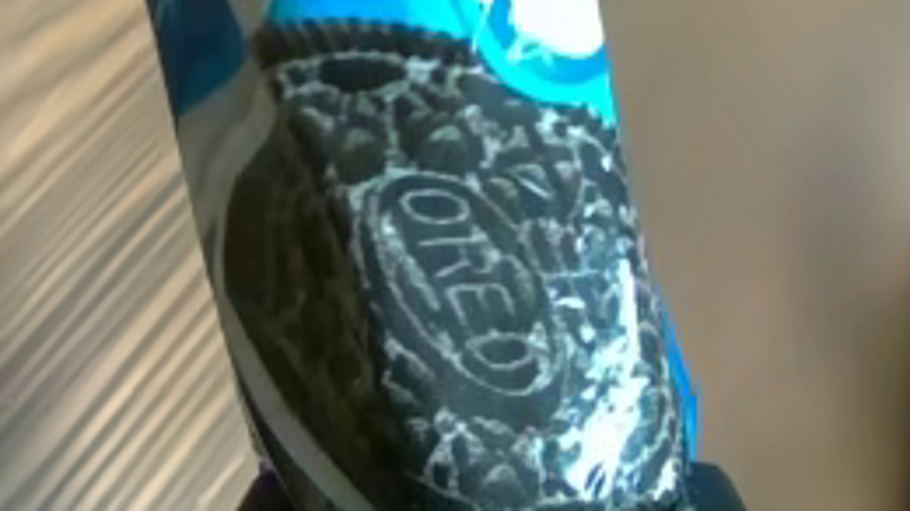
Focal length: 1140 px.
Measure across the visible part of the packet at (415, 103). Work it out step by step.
Actual span ≈ 3.0 cm
Edges: (181, 149), (604, 67)
Span in pixels = sqrt((604 - 181)^2 + (149 - 67)^2) = 431 px
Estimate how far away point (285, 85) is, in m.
0.071
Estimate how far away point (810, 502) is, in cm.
36.4
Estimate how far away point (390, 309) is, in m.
0.070
